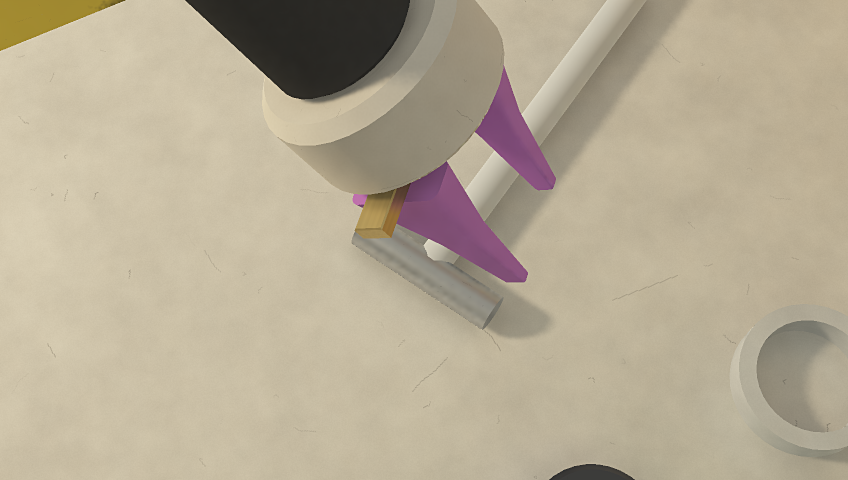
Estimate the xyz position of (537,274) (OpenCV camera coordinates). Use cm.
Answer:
(8.0, 2.4, 78.8)

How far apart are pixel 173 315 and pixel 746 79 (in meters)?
0.459

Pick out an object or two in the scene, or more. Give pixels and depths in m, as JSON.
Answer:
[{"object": "hammer", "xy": [498, 176], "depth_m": 0.789}]

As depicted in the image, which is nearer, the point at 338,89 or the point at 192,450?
the point at 338,89

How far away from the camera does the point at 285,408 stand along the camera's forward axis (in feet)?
2.468

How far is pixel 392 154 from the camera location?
334 mm

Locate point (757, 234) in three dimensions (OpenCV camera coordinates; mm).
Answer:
(239, -4, 800)

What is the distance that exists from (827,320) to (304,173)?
0.379 meters

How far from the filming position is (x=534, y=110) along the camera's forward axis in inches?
31.82

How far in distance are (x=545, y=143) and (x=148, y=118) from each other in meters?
0.296

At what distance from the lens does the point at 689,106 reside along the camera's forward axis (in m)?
0.838

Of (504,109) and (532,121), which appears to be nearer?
(504,109)

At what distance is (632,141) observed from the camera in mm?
827

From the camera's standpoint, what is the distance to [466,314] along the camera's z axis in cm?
75.8

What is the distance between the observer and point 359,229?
1.161 feet

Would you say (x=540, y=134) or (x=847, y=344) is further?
(x=540, y=134)

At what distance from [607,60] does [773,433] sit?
0.305 metres

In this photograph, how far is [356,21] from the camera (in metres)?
0.315
